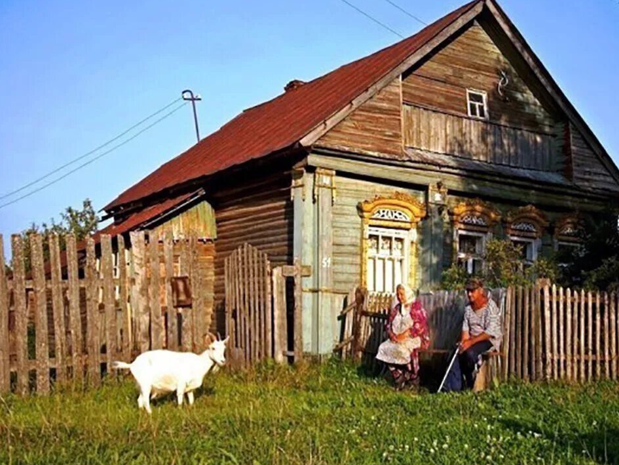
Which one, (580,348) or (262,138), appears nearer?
(580,348)

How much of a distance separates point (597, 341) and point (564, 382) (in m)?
0.93

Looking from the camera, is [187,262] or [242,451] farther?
[187,262]

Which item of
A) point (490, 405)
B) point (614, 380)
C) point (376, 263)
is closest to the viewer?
point (490, 405)

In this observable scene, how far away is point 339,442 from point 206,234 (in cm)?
1005

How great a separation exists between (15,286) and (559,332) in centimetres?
711

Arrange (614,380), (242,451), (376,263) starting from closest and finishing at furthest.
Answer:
(242,451) → (614,380) → (376,263)

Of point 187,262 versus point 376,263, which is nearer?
point 187,262

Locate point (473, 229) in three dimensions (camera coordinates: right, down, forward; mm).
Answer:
(3314, -53, 16324)

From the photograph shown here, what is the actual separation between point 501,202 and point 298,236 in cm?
519

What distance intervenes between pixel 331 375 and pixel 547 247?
7.26 m

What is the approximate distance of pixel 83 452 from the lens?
6.26 meters

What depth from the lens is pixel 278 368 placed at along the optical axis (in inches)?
490

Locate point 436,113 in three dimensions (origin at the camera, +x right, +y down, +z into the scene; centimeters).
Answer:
(253, -237, 1614)

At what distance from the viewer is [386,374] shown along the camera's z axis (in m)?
12.1

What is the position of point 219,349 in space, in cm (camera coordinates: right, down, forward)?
(-105, 137, 950)

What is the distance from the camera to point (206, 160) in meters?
18.5

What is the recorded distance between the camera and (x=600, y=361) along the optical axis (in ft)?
37.0

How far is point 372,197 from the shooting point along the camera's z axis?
14.9 metres

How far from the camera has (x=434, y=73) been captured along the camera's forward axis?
16.2 m

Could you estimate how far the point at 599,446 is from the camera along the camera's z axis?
6803 millimetres

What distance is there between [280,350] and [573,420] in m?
6.01

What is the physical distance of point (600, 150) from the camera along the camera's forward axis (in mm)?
18426
